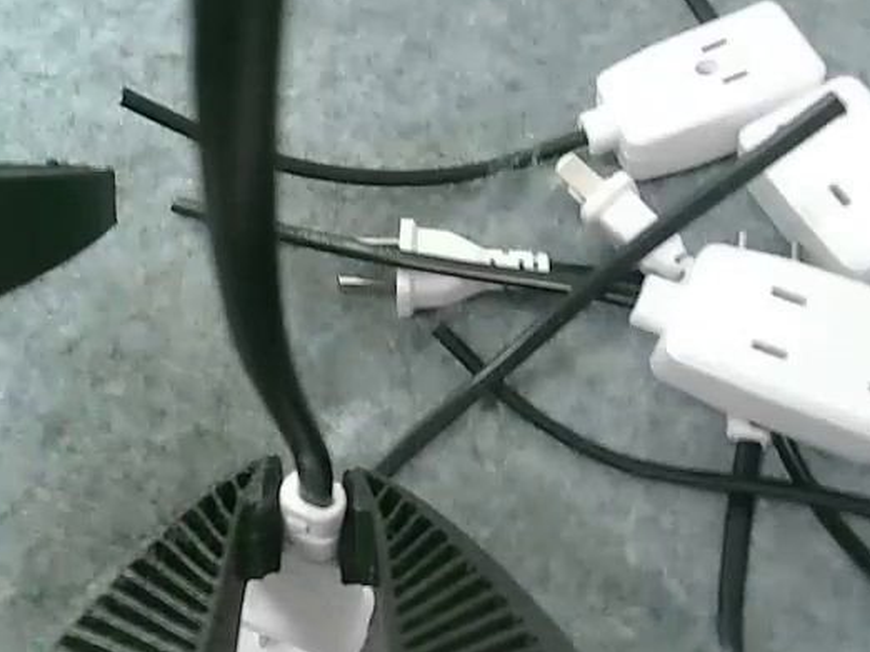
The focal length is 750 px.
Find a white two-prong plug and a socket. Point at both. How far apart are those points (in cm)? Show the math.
White two-prong plug: at (304, 601), depth ≈ 12.7 cm
Socket: at (704, 84), depth ≈ 19.3 cm
Gap across the image ≈ 14.8 cm
Depth gap = 19.3 - 12.7 = 6.6 cm
Total distance = √(gap across the image² + depth gap²) = √(14.8² + 6.6²) = 16.2 cm
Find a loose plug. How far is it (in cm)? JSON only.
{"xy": [455, 282], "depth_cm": 18.7}
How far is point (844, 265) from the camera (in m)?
0.170
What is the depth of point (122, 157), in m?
0.232
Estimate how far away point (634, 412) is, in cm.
18.0
